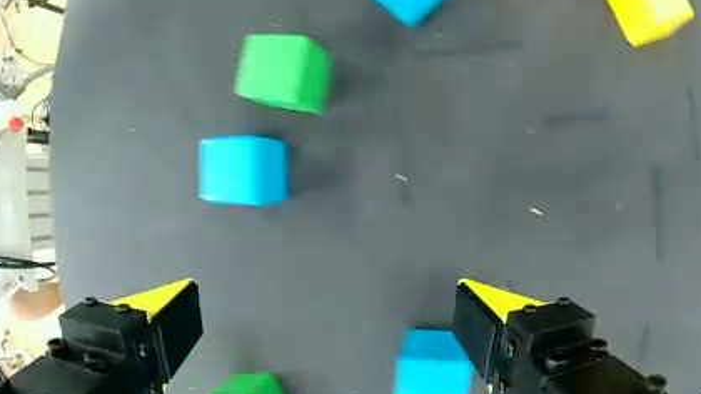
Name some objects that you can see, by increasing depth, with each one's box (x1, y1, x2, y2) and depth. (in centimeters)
- green cube: [234, 35, 332, 114]; 14.4 cm
- blue cube: [199, 135, 289, 207]; 14.9 cm

